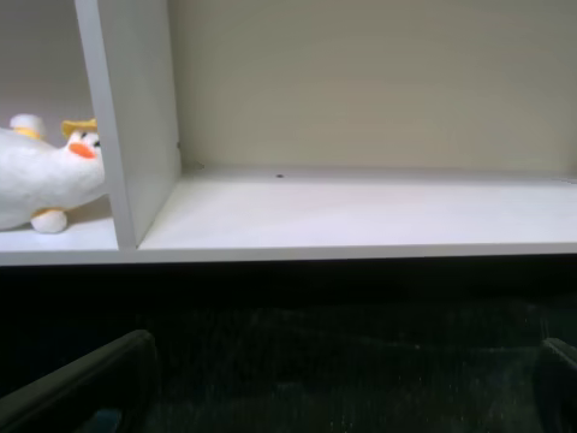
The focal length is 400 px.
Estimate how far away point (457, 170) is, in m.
0.519
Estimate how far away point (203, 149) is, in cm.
45.5
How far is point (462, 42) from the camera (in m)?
0.446
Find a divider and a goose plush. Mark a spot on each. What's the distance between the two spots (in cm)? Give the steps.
Divider: at (125, 120), depth ≈ 27.3 cm
Goose plush: at (23, 181), depth ≈ 28.0 cm
Gap in the image plane ≈ 8.8 cm
Depth gap = 28.0 - 27.3 = 0.7 cm
Straight-line distance = √(gap in the image plane² + depth gap²) = √(8.8² + 0.7²) = 8.8 cm
